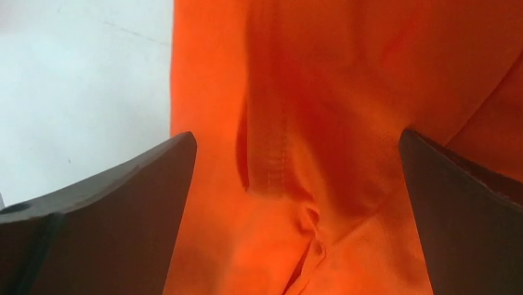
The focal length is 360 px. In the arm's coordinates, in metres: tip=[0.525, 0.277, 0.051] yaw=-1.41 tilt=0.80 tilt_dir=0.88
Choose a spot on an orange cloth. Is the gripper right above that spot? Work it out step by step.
Orange cloth: at (372, 60)
Going straight down, the gripper lands at: (311, 134)
Gap right in the picture ≈ 0.025 m
Gap up in the picture ≈ 0.034 m
Picture right, in the arm's axes = (cos(yaw), sin(yaw)) = (cos(-1.41), sin(-1.41)) = (0.160, -0.987)
Picture up, in the arm's axes = (-sin(yaw), cos(yaw)) = (0.987, 0.160)
Move = gap right × picture right + gap up × picture up = 0.025 × (0.160, -0.987) + 0.034 × (0.987, 0.160) = (0.038, -0.019) m
Goal = tip + move = (0.525, 0.277) + (0.038, -0.019) = (0.563, 0.258) m
Length of the move = √(0.038² + (-0.019)²) = 0.042 m
Lined up (within 0.02 m)? 0.042 ≥ 0.02, so no
